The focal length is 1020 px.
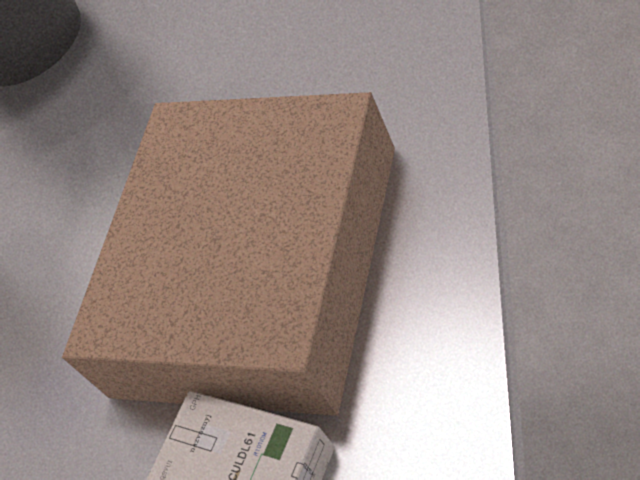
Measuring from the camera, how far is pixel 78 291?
621 millimetres

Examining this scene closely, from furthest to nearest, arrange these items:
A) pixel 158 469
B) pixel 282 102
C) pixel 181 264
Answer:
pixel 282 102, pixel 181 264, pixel 158 469

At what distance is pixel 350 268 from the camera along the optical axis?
0.533 m

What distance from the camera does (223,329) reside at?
0.505 metres

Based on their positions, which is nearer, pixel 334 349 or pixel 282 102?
pixel 334 349

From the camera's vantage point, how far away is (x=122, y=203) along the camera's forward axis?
575 millimetres

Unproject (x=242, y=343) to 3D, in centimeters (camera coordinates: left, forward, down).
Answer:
(3.8, 49.7, 5.0)

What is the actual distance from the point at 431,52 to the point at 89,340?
0.275m

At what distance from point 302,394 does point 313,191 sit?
10.7 centimetres

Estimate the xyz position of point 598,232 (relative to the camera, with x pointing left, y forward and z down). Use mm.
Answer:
(-413, 1511, -11)

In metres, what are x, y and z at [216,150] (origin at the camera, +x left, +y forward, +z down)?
(0.058, 0.574, -0.050)

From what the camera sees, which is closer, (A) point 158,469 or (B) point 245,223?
(A) point 158,469

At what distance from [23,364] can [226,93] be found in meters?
0.217

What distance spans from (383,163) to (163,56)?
215mm

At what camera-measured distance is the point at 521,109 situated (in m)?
1.683

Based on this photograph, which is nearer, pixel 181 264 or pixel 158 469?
pixel 158 469

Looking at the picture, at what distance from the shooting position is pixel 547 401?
1394mm

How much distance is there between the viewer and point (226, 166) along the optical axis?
56.4 centimetres

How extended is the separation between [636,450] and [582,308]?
223mm

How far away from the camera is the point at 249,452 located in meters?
0.492

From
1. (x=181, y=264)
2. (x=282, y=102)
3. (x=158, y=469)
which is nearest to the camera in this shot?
(x=158, y=469)

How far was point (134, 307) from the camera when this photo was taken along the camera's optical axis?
531mm

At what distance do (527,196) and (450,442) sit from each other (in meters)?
1.137
